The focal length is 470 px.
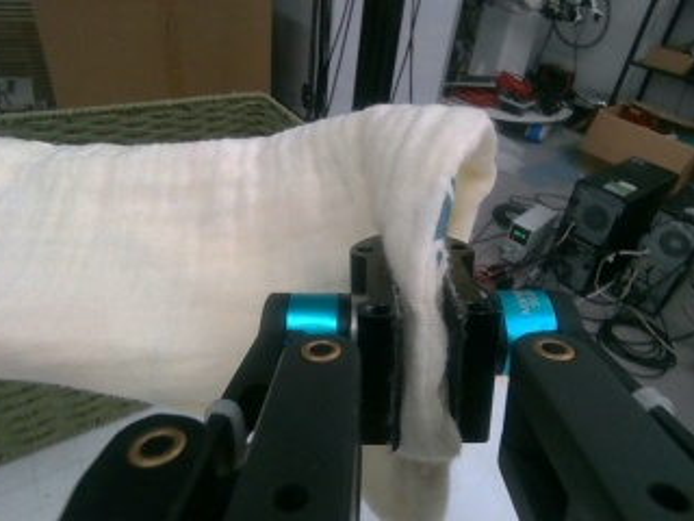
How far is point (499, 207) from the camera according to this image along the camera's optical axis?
78.84 inches

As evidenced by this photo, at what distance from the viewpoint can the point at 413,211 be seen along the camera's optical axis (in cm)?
9.7

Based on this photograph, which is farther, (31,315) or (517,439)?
(31,315)

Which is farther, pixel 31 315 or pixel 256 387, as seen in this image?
pixel 31 315

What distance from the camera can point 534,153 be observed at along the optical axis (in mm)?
2591

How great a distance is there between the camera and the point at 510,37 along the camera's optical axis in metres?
2.732

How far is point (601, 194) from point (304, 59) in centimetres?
138.2

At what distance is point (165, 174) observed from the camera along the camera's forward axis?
0.155 meters

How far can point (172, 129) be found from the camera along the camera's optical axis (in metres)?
0.486

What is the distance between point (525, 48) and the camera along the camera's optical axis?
2.821m

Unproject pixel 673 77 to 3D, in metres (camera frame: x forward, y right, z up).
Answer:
(2.492, 1.774, 0.996)

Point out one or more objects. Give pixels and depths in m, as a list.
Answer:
- cloth [170, 270]: 0.146 m

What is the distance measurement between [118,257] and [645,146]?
2.563 m

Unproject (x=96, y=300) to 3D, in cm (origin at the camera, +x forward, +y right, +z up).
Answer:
(14.1, -7.5, -1.2)

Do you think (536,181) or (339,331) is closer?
(339,331)

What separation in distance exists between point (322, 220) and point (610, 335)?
1.537m

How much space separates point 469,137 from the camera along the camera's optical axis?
0.102 meters

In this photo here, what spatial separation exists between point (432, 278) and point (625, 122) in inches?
102.42
